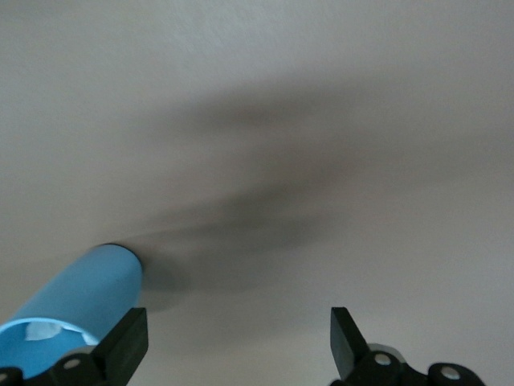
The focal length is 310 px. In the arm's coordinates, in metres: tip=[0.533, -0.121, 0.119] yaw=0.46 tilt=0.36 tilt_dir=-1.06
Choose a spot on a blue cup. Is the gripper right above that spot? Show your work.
Blue cup: at (79, 294)
Where the gripper would land: (244, 206)
Error right in the image ≈ -0.118 m
Error up in the image ≈ -0.030 m
Image right, in the arm's axes = (cos(yaw), sin(yaw)) = (cos(0.46), sin(0.46)) = (0.896, 0.444)
Image up, in the arm's axes = (-sin(yaw), cos(yaw)) = (-0.444, 0.896)
Move = error right * image right + error up * image up = -0.118 * (0.896, 0.444) + (-0.030) * (-0.444, 0.896) = (-0.092, -0.079) m
Target = tip + move = (0.533, -0.121) + (-0.092, -0.079) = (0.441, -0.200) m
Distance to move = sqrt((-0.092)^2 + (-0.079)^2) = 0.121 m
Lined up (within 0.02 m)? 0.121 >= 0.02, so no
